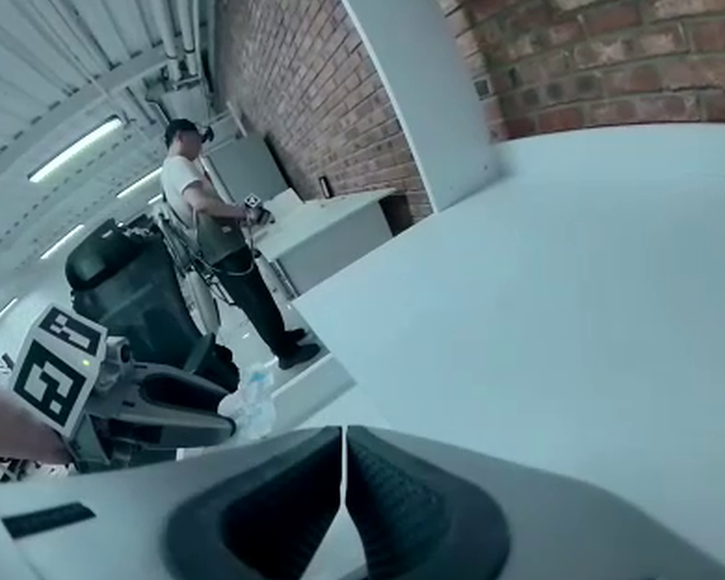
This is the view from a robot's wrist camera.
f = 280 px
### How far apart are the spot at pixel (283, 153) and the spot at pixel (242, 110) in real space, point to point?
About 87.1cm.

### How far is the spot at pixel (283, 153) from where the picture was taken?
Its depth is about 218.4cm.

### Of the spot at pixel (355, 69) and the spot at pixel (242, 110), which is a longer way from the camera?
The spot at pixel (242, 110) is deeper.

